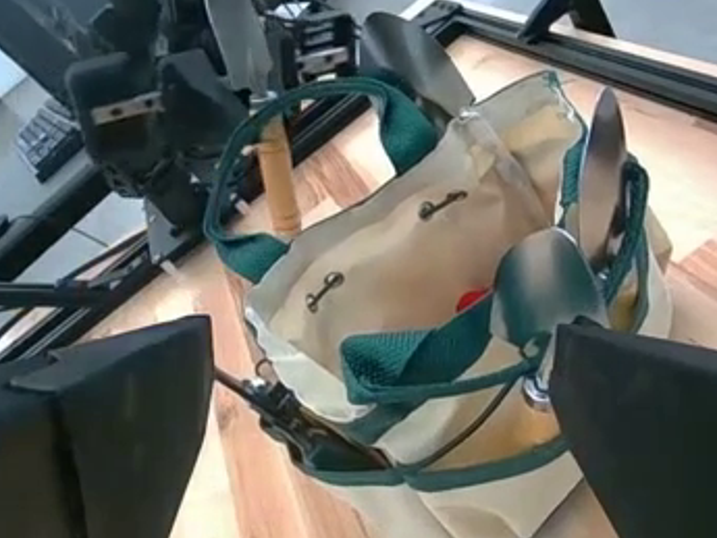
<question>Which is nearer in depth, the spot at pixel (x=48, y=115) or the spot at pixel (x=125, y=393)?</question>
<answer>the spot at pixel (x=125, y=393)</answer>
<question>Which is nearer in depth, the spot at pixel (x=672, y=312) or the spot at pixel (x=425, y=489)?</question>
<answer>the spot at pixel (x=425, y=489)</answer>
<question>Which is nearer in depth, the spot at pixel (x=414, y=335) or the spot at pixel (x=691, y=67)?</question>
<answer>the spot at pixel (x=414, y=335)</answer>
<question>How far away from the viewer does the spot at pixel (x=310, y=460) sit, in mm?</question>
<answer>292 mm</answer>
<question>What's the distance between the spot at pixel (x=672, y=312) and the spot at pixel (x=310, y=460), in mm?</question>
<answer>213 mm</answer>
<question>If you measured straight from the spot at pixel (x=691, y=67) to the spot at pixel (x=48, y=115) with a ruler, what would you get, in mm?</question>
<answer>1133 mm</answer>
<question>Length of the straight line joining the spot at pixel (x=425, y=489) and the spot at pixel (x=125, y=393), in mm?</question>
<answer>211 mm</answer>
